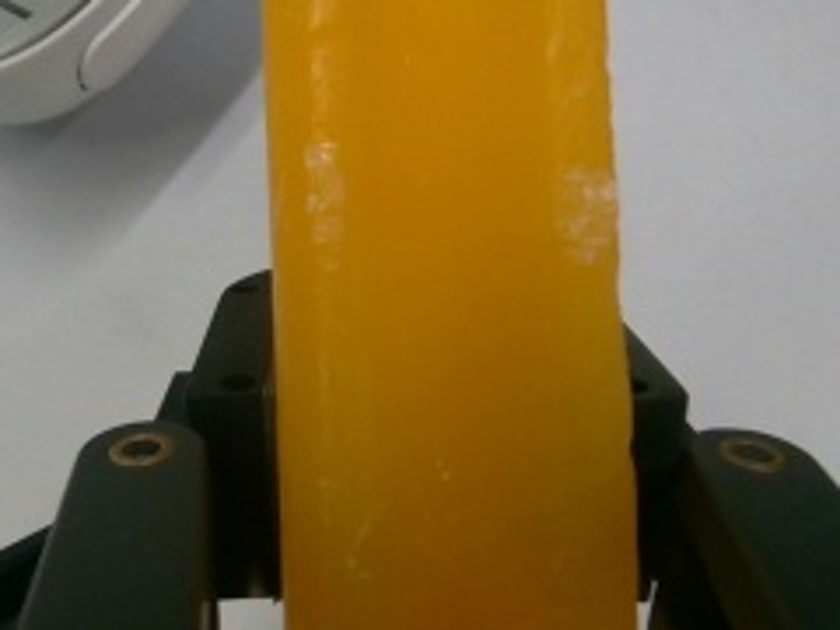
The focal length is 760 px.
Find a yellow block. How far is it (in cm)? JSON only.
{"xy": [453, 432], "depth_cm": 7.3}
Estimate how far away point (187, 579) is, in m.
0.06
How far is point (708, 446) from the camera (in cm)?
7.8
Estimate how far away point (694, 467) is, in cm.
7.6
